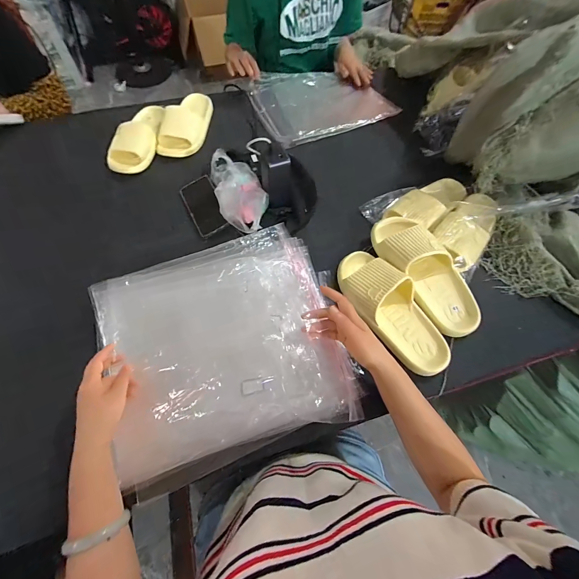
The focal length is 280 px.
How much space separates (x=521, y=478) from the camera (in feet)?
3.781

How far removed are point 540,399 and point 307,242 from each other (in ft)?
2.938

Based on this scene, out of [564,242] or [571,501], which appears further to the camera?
[571,501]

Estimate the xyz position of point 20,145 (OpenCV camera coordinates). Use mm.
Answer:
(-722, -387, 730)

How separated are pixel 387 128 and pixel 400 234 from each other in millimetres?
422

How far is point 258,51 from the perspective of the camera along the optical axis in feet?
3.167

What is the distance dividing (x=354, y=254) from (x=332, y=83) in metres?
0.692

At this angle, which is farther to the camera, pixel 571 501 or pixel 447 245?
pixel 571 501

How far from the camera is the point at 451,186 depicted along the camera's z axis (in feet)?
2.196

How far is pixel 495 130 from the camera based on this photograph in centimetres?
57.6

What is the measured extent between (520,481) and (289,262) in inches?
53.82

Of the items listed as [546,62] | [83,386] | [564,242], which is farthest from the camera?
[564,242]

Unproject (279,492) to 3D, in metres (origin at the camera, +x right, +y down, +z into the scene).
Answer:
(-0.014, 0.278, 0.387)

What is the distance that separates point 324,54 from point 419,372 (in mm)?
1135

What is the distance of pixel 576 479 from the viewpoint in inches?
46.54

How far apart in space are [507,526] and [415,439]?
0.518 feet

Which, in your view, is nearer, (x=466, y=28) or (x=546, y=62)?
(x=546, y=62)

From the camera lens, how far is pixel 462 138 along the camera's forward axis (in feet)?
2.114

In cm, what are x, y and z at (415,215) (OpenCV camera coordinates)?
(26.5, -15.8, 60.1)

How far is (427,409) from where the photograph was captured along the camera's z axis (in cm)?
42.6

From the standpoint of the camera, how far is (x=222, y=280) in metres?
0.527

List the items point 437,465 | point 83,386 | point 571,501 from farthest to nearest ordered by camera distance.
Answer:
point 571,501 → point 437,465 → point 83,386

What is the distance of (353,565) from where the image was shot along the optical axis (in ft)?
0.759
